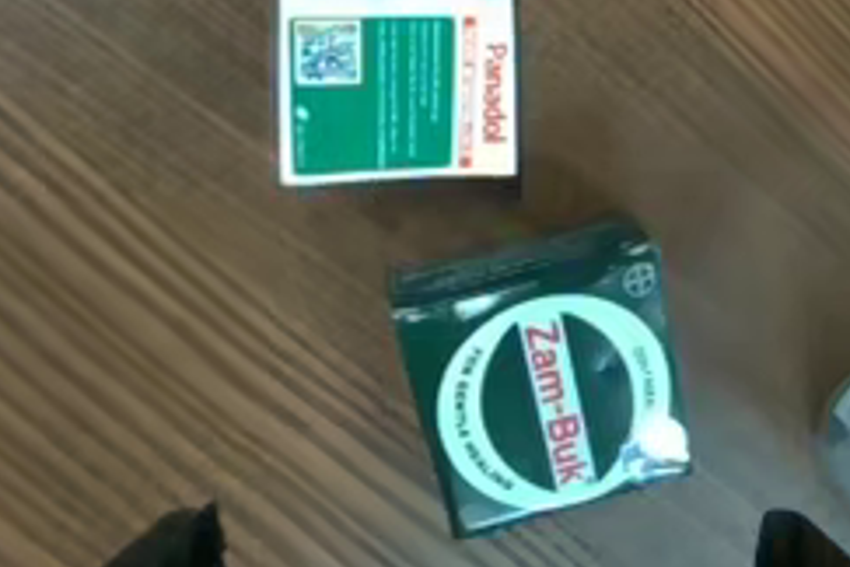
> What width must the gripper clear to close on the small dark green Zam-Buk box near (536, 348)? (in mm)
Around 60mm
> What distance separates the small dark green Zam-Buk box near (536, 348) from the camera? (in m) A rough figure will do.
Around 0.26m
